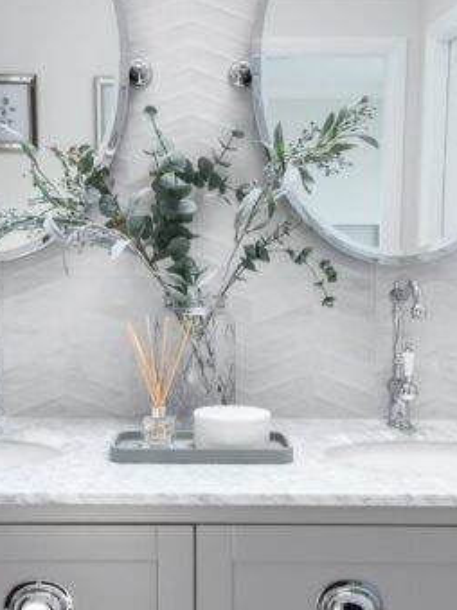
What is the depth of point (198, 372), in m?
1.858
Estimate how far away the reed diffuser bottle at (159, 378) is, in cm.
179.5
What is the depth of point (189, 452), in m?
1.607
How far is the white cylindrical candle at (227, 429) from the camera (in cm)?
164.3
